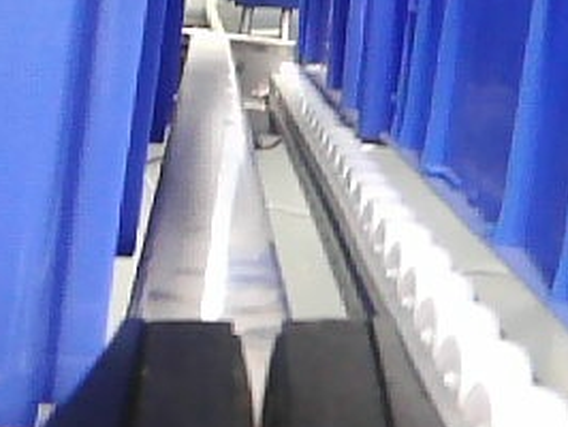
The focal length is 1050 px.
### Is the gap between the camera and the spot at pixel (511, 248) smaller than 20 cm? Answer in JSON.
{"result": false}

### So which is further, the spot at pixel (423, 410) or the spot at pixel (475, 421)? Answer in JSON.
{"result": "spot at pixel (475, 421)"}

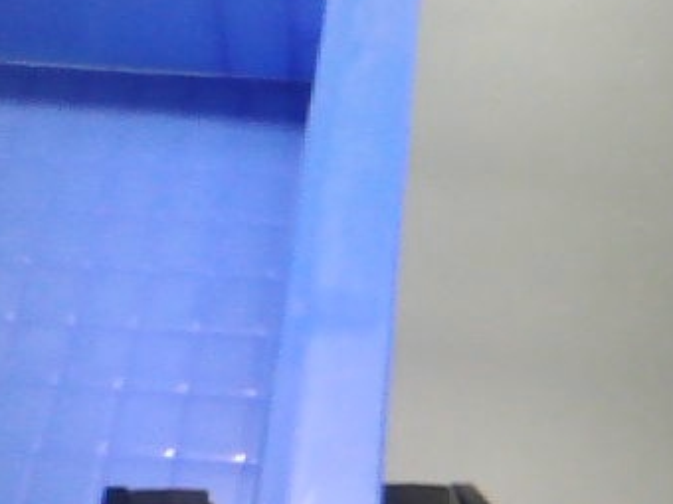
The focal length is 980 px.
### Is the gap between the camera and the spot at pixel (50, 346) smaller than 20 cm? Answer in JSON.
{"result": false}

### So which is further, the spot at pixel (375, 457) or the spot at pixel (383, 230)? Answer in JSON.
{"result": "spot at pixel (383, 230)"}

